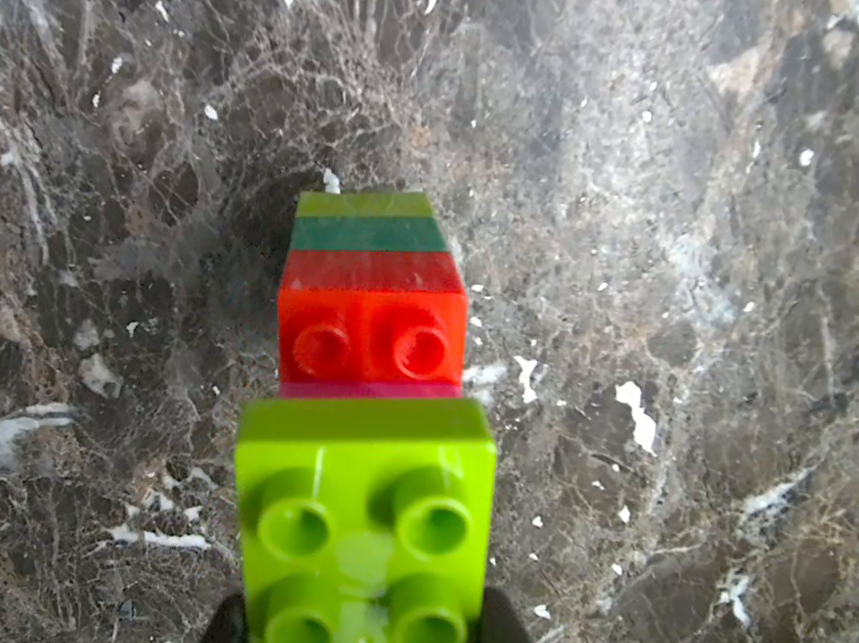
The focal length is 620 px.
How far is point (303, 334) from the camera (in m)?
0.101
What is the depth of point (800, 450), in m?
0.231
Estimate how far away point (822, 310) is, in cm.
21.1
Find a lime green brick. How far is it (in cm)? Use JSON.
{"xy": [360, 478], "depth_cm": 7.3}
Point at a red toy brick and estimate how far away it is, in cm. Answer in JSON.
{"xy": [372, 310], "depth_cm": 10.2}
